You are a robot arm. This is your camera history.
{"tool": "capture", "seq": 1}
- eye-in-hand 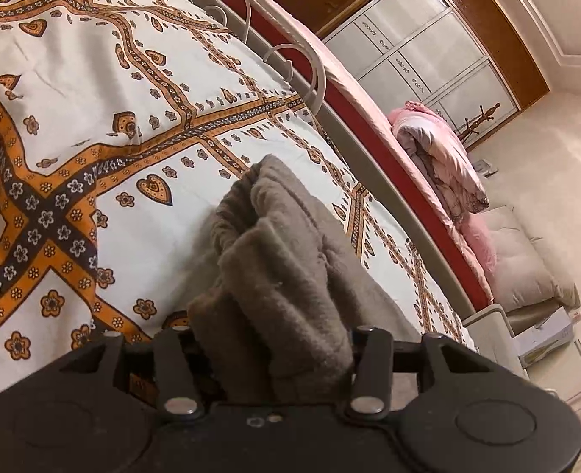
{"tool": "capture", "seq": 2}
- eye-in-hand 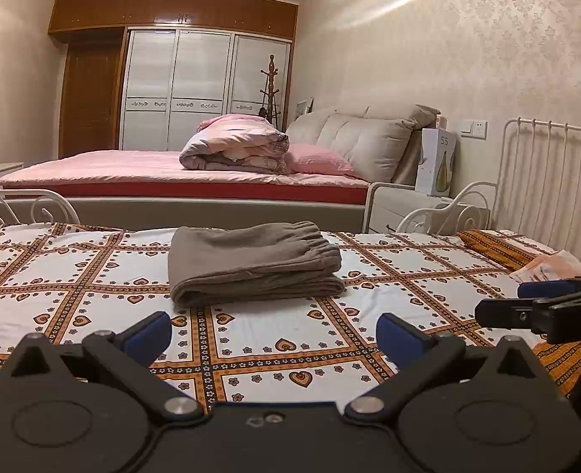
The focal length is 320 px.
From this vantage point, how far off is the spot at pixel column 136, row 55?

10.6 ft.

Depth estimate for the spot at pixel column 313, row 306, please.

Roughly 1.6 ft.

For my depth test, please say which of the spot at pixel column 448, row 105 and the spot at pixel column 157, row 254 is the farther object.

The more distant is the spot at pixel column 448, row 105.

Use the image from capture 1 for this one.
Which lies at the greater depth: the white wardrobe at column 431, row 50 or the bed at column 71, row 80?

The white wardrobe is the farther one.

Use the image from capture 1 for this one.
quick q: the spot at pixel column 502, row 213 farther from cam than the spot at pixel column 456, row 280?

yes

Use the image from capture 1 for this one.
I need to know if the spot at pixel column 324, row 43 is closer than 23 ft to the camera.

yes

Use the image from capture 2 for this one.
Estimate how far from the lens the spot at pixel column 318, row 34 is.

About 10.1 ft.

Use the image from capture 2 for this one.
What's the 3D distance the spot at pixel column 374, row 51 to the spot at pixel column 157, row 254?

My estimate is 7.5 ft.

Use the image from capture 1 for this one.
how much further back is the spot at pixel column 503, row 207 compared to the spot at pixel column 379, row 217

Looks like 4.6 ft.

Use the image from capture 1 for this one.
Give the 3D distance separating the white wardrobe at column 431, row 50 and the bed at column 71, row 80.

Close to 13.3 ft.

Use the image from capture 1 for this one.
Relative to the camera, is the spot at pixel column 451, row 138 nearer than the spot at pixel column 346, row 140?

no

